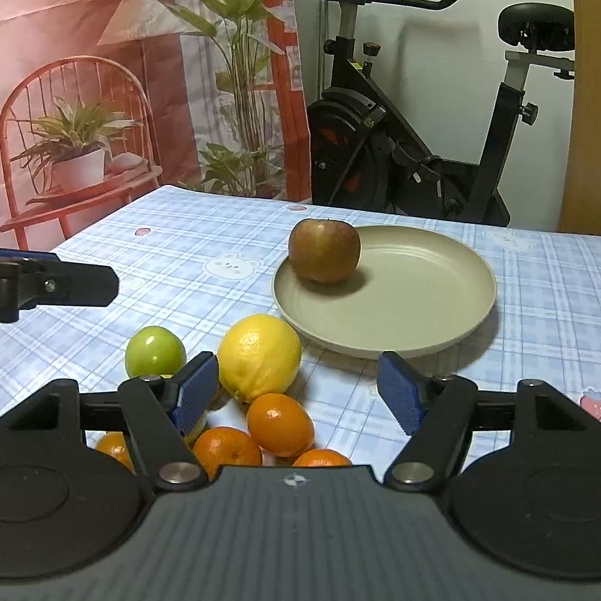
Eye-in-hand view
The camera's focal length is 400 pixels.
Find the green fruit and give the pixel. (x=155, y=352)
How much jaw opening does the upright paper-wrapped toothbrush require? The camera can't see the upright paper-wrapped toothbrush from here.
Can the camera see the red-brown apple right now? Yes or no? Yes.
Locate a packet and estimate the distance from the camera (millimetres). I'd need a view that shows the packet, and this one doesn't.
